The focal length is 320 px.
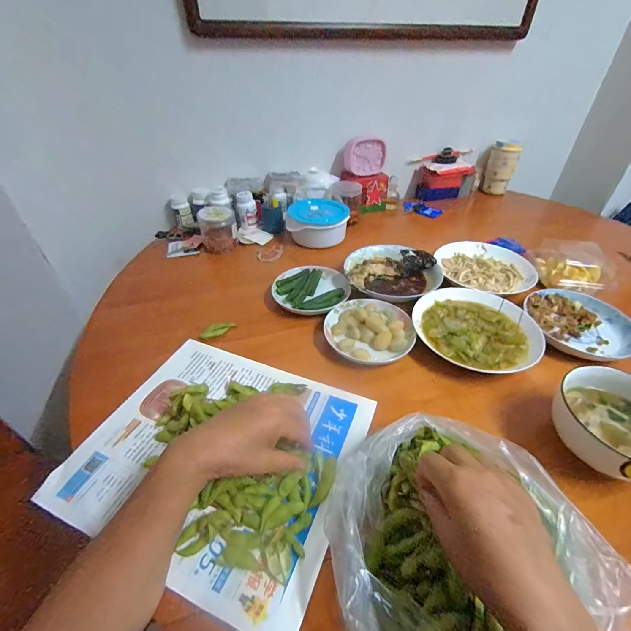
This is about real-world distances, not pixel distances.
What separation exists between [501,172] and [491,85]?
265 mm

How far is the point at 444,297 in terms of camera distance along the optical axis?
0.62 metres

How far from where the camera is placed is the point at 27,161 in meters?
0.67

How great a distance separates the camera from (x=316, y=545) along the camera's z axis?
0.34m

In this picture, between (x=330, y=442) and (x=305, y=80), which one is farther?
(x=305, y=80)

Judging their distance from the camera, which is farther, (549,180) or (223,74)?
(549,180)

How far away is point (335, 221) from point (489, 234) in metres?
0.59

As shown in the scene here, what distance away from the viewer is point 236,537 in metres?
0.34

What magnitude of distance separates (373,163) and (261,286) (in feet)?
1.85

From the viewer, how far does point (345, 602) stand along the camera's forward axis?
263 millimetres

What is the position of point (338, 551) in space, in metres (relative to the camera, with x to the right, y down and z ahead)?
(0.022, 0.219, 0.298)

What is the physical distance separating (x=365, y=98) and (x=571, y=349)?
926mm

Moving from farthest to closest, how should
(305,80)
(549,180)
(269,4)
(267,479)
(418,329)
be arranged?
(549,180), (305,80), (269,4), (418,329), (267,479)

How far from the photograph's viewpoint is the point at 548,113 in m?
1.10

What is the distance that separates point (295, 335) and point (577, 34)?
4.088 feet

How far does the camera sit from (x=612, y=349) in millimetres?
522

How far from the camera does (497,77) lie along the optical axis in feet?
3.28

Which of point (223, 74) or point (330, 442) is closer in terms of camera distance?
point (330, 442)

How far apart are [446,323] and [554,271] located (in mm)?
307

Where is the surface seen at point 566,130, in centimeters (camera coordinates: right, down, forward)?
(92.2, -67.9, 115.5)

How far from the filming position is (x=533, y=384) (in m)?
0.49

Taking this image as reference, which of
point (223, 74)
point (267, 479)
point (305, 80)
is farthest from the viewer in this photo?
point (305, 80)

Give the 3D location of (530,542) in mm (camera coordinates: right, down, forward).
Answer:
(152, 160, 223)
